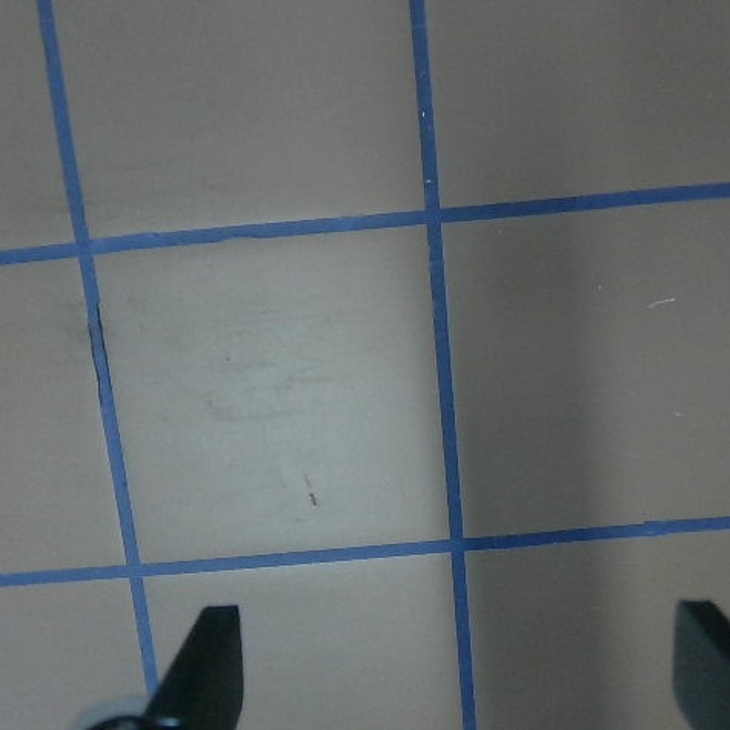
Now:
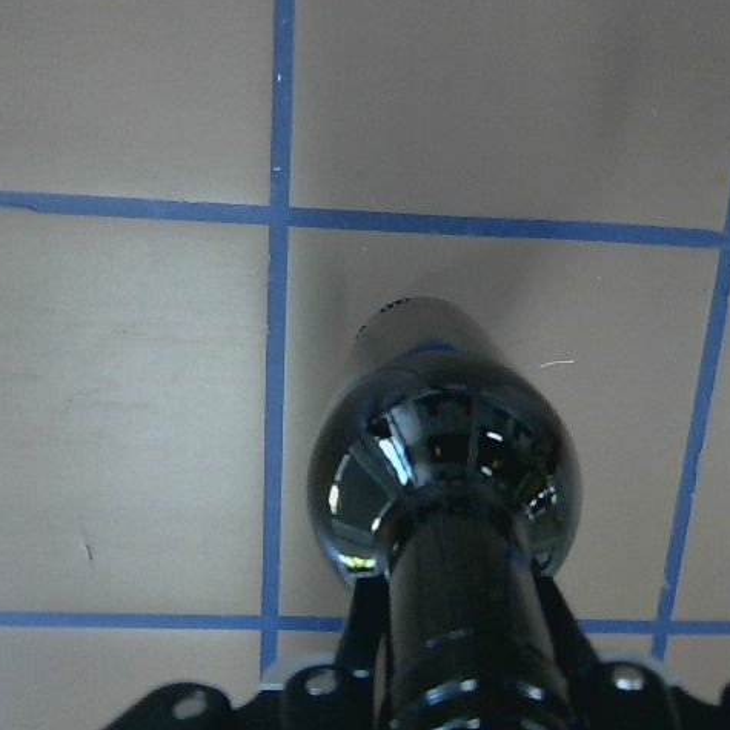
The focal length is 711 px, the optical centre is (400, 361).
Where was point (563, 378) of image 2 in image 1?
[668, 314]
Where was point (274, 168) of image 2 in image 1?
[426, 180]
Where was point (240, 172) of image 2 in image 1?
[402, 189]
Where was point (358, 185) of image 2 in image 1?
[490, 185]
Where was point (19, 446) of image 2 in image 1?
[255, 420]
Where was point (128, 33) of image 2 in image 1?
[314, 101]
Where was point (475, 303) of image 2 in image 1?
[590, 263]
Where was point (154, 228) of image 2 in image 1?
[343, 239]
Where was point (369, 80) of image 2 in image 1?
[490, 107]
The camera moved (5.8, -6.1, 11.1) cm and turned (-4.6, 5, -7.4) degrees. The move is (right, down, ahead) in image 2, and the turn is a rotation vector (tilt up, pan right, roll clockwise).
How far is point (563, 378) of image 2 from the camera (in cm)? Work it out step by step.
In image 1: (668, 314)
Lens distortion: small
Without the rotation = (668, 314) rotated by (4.6, -5, 7.4) degrees = (608, 289)
Disparity in y = 289 - 378 = -89 px
Pixels from centre = 289 - 361 = -72 px
Depth = (focal length * move down - pixels from centre * move ahead) / disparity = (711 * (-6.1) - (-72) * 11.1) / (-89) = (-4337.1 - (-799.2)) / (-89) = -3537.9 / (-89) = 39.8 cm
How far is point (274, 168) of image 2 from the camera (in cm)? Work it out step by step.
In image 1: (426, 180)
Lens distortion: small
Without the rotation = (426, 180) rotated by (4.6, -5, 7.4) degrees = (391, 119)
Disparity in x = 391 - 274 = 117 px
Pixels from centre = 391 - 400 = -9 px
Depth = (focal length * move right - pixels from centre * move ahead) / disparity = (711 * 5.8 - (-9) * 11.1) / 117 = (4123.8 - (-99.9)) / 117 = 4223.7 / 117 = 36.1 cm
